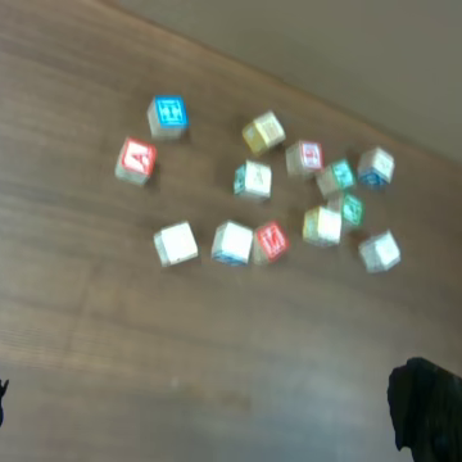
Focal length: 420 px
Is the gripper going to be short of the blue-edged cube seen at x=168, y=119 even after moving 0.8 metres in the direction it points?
No
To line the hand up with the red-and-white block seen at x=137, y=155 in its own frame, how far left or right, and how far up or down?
Left 0.061 metres and down 0.038 metres
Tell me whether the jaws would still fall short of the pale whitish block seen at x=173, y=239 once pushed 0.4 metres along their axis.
No
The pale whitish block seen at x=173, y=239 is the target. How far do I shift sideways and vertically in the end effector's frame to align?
Left 0.027 metres and down 0.108 metres
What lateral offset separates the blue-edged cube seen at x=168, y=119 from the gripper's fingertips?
Left 0.034 metres
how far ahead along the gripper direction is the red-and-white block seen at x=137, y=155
Approximately 0.319 metres
